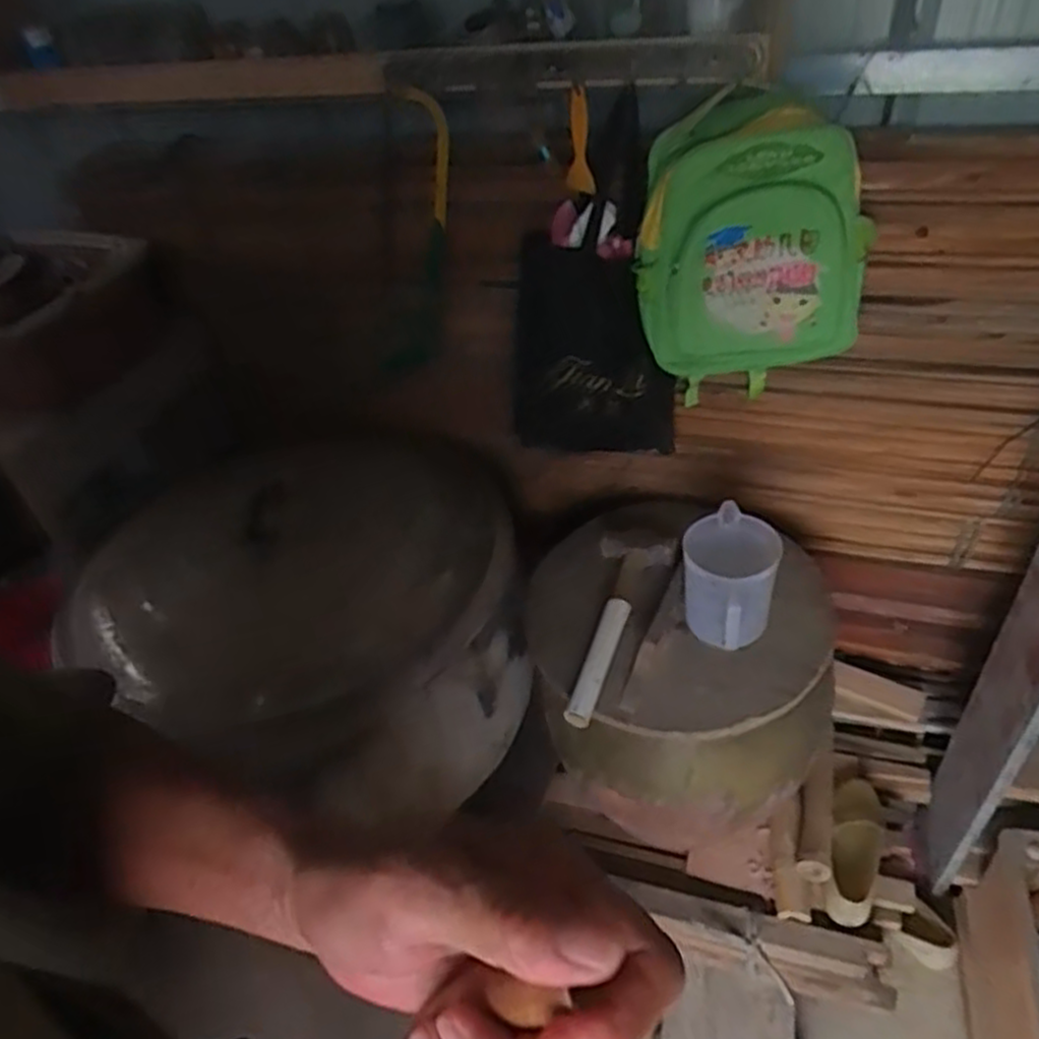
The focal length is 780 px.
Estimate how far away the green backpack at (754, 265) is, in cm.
95.6
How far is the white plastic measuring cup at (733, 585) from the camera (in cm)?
107.0
